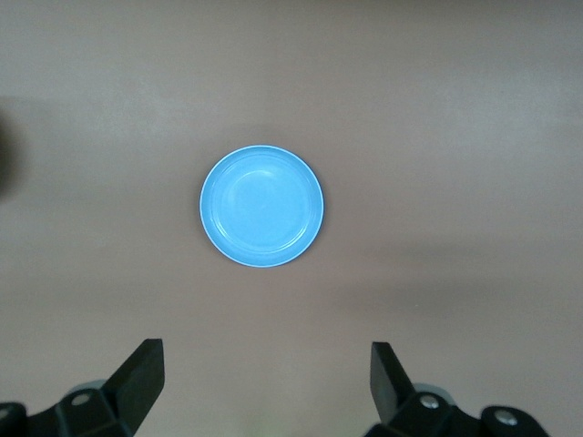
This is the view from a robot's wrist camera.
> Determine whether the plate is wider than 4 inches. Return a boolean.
True
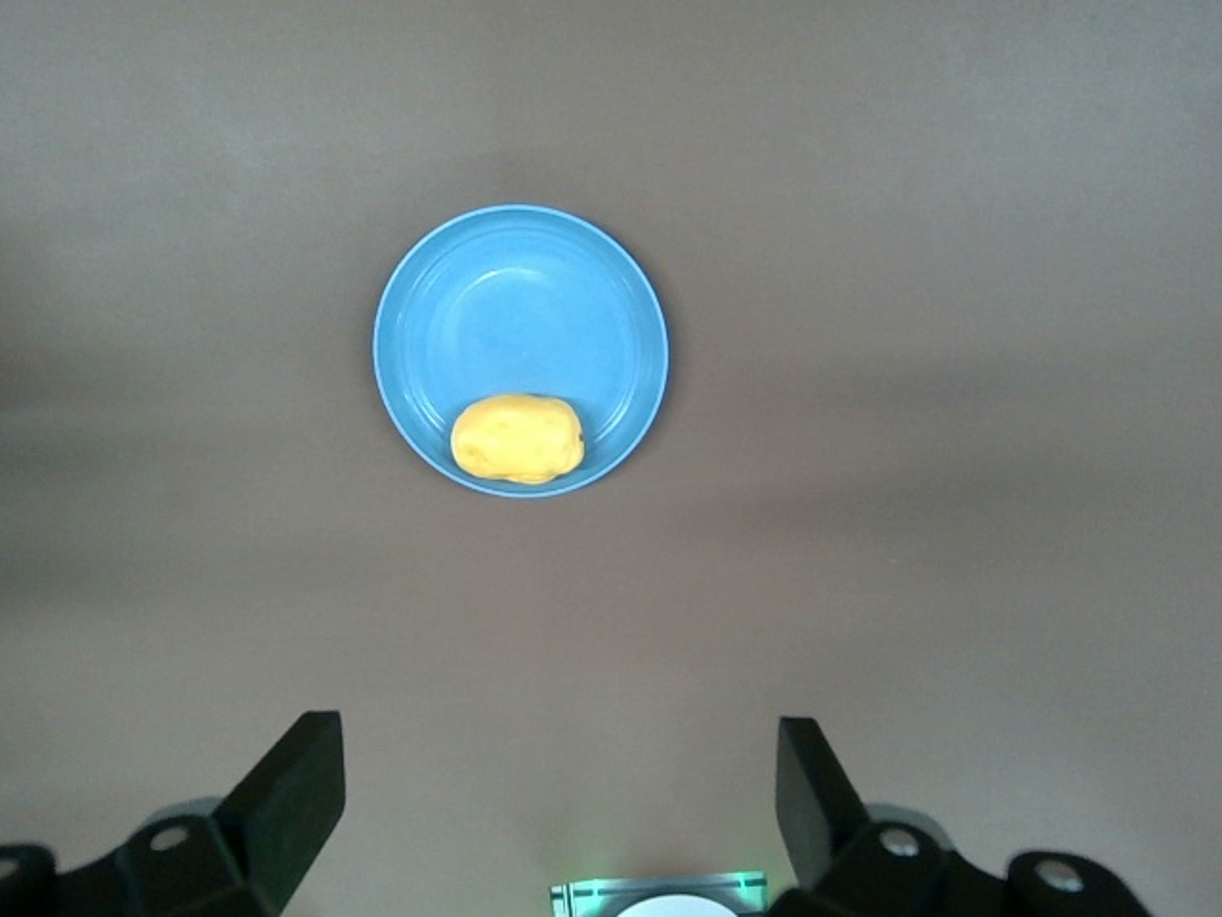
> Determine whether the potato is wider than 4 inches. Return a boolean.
False
